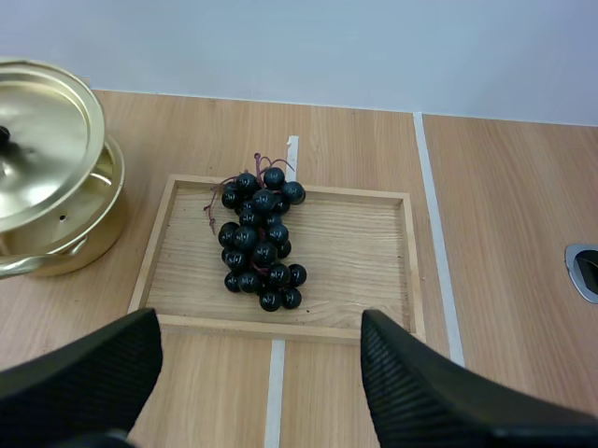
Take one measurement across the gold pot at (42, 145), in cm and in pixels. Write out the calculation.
Physical size: about 18.0 cm
Opposite edges: (63, 71), (63, 272)
Size in the image = 272 - 71 = 201 px
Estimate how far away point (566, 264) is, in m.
0.383
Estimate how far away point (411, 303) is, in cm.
33.6
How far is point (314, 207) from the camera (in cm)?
39.4
